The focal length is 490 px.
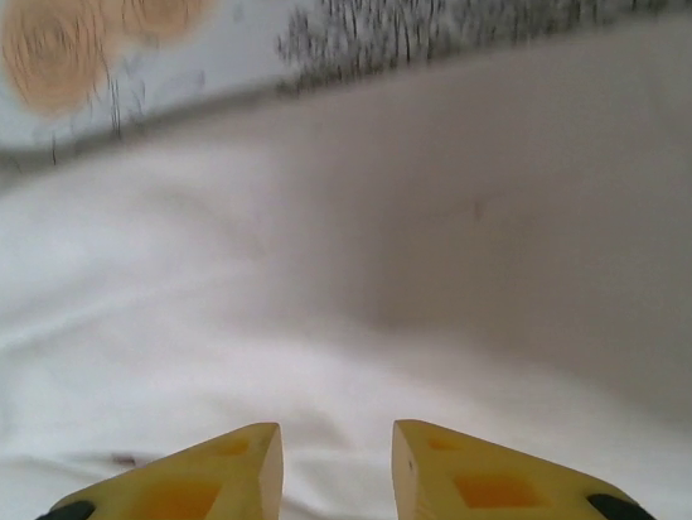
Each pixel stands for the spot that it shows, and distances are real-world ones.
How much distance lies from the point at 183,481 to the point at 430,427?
0.042 m

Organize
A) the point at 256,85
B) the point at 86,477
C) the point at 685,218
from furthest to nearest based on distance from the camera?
the point at 86,477 → the point at 256,85 → the point at 685,218

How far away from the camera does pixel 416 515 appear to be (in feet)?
0.238

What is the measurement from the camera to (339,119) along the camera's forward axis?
131 millimetres

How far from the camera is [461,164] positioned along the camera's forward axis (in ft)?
0.409

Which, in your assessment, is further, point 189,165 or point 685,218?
point 189,165

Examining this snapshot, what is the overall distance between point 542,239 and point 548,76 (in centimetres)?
3.9

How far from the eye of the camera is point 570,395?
0.124 meters

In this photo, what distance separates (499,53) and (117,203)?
11.7cm

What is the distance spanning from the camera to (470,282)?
0.417 feet

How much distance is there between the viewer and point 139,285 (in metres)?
0.151

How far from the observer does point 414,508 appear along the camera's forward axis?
0.245ft

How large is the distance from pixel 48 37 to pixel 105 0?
0.077ft

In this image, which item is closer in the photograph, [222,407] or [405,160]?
[405,160]

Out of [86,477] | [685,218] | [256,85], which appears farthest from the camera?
[86,477]

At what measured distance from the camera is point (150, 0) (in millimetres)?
141

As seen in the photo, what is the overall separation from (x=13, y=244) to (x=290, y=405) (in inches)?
4.31

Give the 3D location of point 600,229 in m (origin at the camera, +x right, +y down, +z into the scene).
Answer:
(0.061, -0.007, 0.118)

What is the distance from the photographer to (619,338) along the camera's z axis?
120 mm

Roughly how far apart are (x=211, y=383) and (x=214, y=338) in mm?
14

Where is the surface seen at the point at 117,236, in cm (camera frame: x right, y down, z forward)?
(-7.1, -0.7, 15.1)

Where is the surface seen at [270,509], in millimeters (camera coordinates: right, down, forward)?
(-13, 41, 81)
